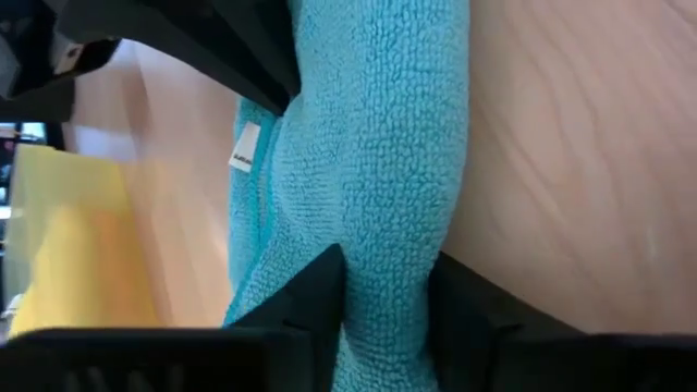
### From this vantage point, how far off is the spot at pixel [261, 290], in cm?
Roughly 12.2 centimeters from the viewpoint.

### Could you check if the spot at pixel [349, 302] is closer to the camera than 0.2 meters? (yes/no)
Yes.

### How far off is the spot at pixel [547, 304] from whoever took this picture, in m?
About 0.083 meters.

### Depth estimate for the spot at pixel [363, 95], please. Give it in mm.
Maybe 89 millimeters.

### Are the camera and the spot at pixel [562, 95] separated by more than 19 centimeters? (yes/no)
No.

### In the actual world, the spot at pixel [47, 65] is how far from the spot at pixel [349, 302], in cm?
It comes to 17.7 centimeters.

